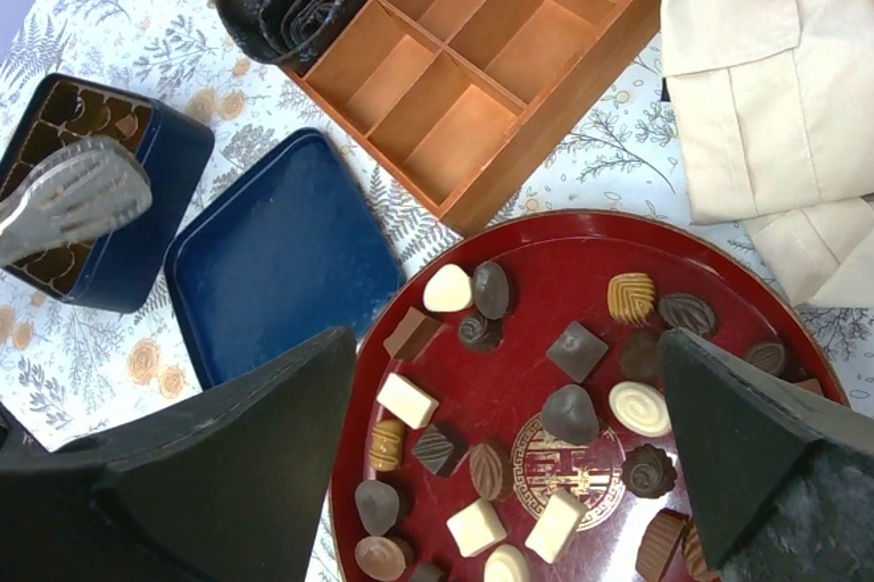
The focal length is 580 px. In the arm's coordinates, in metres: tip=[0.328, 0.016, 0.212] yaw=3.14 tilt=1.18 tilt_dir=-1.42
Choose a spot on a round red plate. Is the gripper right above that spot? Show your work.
Round red plate: pixel (560, 251)
Spot straight below the gripper: (629, 390)
Gap right in the image ≈ -0.039 m
Gap up in the image ≈ 0.088 m
Image right, in the arm's axes = (cos(yaw), sin(yaw)) = (cos(3.14), sin(3.14)) = (-1.000, 0.002)
Image up, in the arm's axes = (-sin(yaw), cos(yaw)) = (-0.002, -1.000)
Move = gap right × image right + gap up × image up = -0.039 × (-1.000, 0.002) + 0.088 × (-0.002, -1.000) = (0.039, -0.088) m
New position = tip + move = (0.328, 0.016) + (0.039, -0.088) = (0.367, -0.072) m
Distance to move = √(0.039² + (-0.088)²) = 0.096 m
Lined up (within 0.02 m)? 0.096 ≥ 0.02, so no
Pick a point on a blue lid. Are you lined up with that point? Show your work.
Blue lid: pixel (283, 271)
Spot straight below the gripper: (629, 390)
Gap right in the image ≈ -0.266 m
Gap up in the image ≈ 0.101 m
Image right, in the arm's axes = (cos(yaw), sin(yaw)) = (cos(3.14), sin(3.14)) = (-1.000, 0.002)
Image up, in the arm's axes = (-sin(yaw), cos(yaw)) = (-0.002, -1.000)
Move = gap right × image right + gap up × image up = -0.266 × (-1.000, 0.002) + 0.101 × (-0.002, -1.000) = (0.266, -0.102) m
New position = tip + move = (0.328, 0.016) + (0.266, -0.102) = (0.594, -0.086) m
Distance to move = √(0.266² + (-0.102)²) = 0.285 m
Lined up (within 0.02 m)? 0.285 ≥ 0.02, so no
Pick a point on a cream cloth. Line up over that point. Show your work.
Cream cloth: pixel (869, 77)
Spot straight below the gripper: (629, 390)
Gap right in the image ≈ 0.135 m
Gap up in the image ≈ 0.146 m
Image right, in the arm's axes = (cos(yaw), sin(yaw)) = (cos(3.14), sin(3.14)) = (-1.000, 0.002)
Image up, in the arm's axes = (-sin(yaw), cos(yaw)) = (-0.002, -1.000)
Move = gap right × image right + gap up × image up = 0.135 × (-1.000, 0.002) + 0.146 × (-0.002, -1.000) = (-0.135, -0.146) m
New position = tip + move = (0.328, 0.016) + (-0.135, -0.146) = (0.193, -0.130) m
Distance to move = √((-0.135)² + (-0.146)²) = 0.199 m
Lined up already (within 0.02 m)? 0.199 ≥ 0.02, so no
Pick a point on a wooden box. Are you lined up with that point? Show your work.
Wooden box: pixel (478, 55)
Spot straight below the gripper: (629, 390)
Gap right in the image ≈ -0.091 m
Gap up in the image ≈ 0.238 m
Image right, in the arm's axes = (cos(yaw), sin(yaw)) = (cos(3.14), sin(3.14)) = (-1.000, 0.002)
Image up, in the arm's axes = (-sin(yaw), cos(yaw)) = (-0.002, -1.000)
Move = gap right × image right + gap up × image up = -0.091 × (-1.000, 0.002) + 0.238 × (-0.002, -1.000) = (0.091, -0.238) m
New position = tip + move = (0.328, 0.016) + (0.091, -0.238) = (0.419, -0.222) m
Distance to move = √(0.091² + (-0.238)²) = 0.255 m
Lined up (within 0.02 m)? 0.255 ≥ 0.02, so no
